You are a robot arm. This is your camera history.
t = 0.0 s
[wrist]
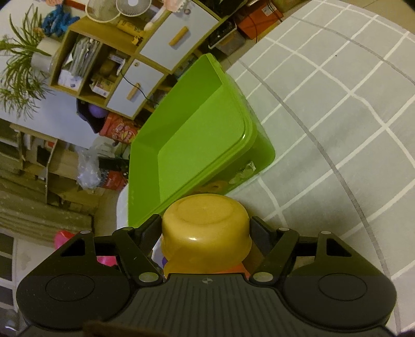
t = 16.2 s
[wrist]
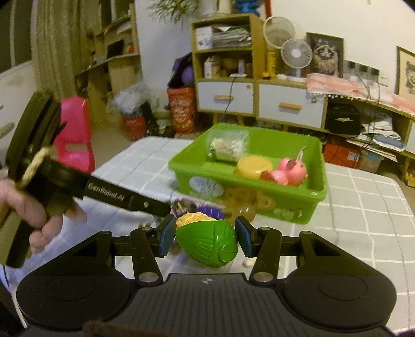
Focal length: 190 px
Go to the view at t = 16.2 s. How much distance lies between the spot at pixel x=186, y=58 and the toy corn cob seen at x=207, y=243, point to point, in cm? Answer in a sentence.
A straight line from the spot at pixel x=186, y=58 to the toy corn cob seen at x=207, y=243 would be 123.2 centimeters long.
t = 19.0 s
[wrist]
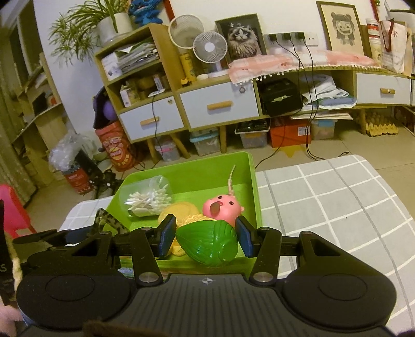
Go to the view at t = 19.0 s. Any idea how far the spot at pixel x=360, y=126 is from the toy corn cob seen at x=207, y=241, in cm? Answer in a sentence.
The direct distance between the spot at pixel x=360, y=126 and the toy corn cob seen at x=207, y=241 works out to 122.1 centimeters.
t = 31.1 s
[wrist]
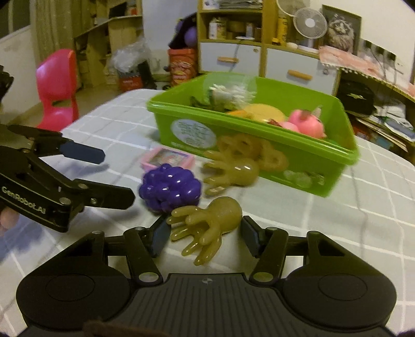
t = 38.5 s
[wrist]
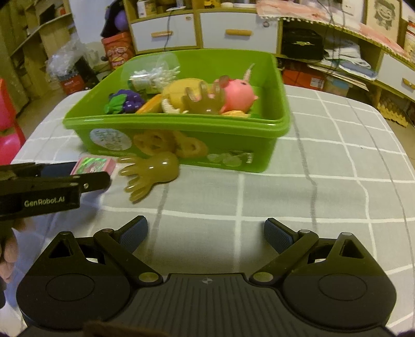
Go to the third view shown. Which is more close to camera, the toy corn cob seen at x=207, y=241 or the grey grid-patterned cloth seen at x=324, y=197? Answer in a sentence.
Looking at the toy corn cob seen at x=207, y=241 and the grey grid-patterned cloth seen at x=324, y=197, what sits nearer the lens is the toy corn cob.
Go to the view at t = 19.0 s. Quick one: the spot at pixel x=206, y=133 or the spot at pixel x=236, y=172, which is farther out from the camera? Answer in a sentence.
In terms of distance to the camera, between the spot at pixel x=236, y=172 and the spot at pixel x=206, y=133 the larger belongs to the spot at pixel x=206, y=133.
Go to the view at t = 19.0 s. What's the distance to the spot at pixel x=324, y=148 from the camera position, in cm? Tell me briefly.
The depth of the spot at pixel x=324, y=148 is 85.6 centimeters.
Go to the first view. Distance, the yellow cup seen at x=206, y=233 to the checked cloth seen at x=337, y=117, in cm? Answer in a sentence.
The distance from the yellow cup seen at x=206, y=233 to the checked cloth seen at x=337, y=117 is 16.8 centimeters.
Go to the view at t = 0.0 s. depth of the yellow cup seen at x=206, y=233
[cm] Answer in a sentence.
The depth of the yellow cup seen at x=206, y=233 is 10.7 centimeters.
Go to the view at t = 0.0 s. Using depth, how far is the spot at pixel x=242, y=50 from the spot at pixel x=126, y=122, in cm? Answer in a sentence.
The straight-line distance between the spot at pixel x=242, y=50 and the spot at pixel x=126, y=122 is 84.0 centimeters.
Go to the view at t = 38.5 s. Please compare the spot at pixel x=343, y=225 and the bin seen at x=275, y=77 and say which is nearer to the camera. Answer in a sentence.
Measured from the camera, the closer of the spot at pixel x=343, y=225 and the bin seen at x=275, y=77 is the spot at pixel x=343, y=225.
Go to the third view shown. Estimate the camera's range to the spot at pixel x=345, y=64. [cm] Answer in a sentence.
The z-distance from the camera to the spot at pixel x=345, y=64 is 63.5 centimeters.
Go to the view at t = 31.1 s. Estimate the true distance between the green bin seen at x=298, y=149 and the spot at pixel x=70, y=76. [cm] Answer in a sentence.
The straight-line distance between the green bin seen at x=298, y=149 and the spot at pixel x=70, y=76 is 59.5 centimeters.
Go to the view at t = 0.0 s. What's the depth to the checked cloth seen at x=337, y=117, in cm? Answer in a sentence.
The estimated depth of the checked cloth seen at x=337, y=117 from the camera is 15.7 centimeters.
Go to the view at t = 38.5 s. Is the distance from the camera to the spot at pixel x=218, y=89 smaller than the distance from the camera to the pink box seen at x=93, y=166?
yep
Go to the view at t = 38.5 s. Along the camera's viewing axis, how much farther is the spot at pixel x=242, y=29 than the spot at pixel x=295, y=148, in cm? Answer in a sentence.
Taking the spot at pixel x=295, y=148 as the reference, the spot at pixel x=242, y=29 is farther away by 47.3 centimeters.
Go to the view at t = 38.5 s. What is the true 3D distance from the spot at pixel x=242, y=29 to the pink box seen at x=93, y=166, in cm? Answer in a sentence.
The distance from the spot at pixel x=242, y=29 to the pink box seen at x=93, y=166 is 85.8 centimeters.
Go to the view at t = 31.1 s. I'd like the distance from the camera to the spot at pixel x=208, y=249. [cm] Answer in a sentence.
The estimated depth of the spot at pixel x=208, y=249 from the camera is 13.1 centimeters.
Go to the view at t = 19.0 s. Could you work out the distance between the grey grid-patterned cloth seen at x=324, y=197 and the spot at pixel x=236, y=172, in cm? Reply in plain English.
Straight-line distance, the grey grid-patterned cloth seen at x=324, y=197 to the spot at pixel x=236, y=172: 16.0 centimeters.
